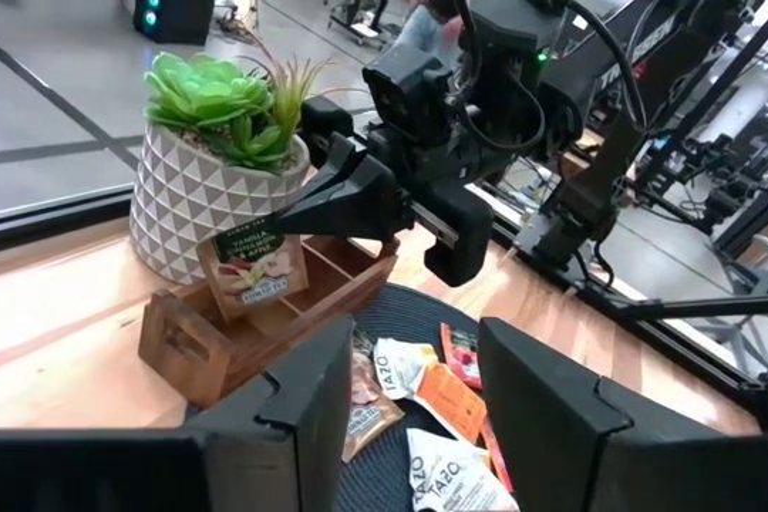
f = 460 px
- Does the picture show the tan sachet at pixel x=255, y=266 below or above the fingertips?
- Above.
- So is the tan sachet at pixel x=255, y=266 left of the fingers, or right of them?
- Left.
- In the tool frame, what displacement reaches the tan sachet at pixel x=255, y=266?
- Left by 10.0 centimetres, down by 5.8 centimetres and forward by 20.3 centimetres.
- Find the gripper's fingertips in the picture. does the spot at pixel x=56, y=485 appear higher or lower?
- Lower.
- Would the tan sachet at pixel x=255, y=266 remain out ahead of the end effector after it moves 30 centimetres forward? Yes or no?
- No.
